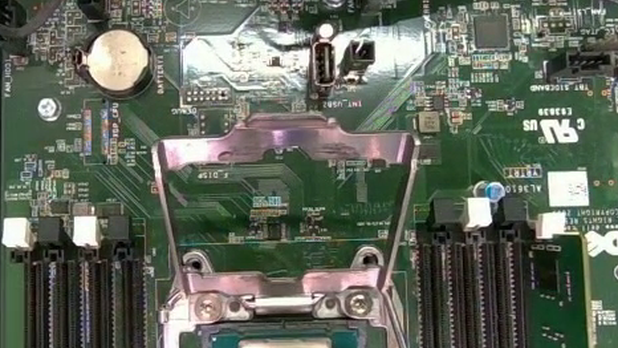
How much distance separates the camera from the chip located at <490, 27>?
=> 6.9 inches
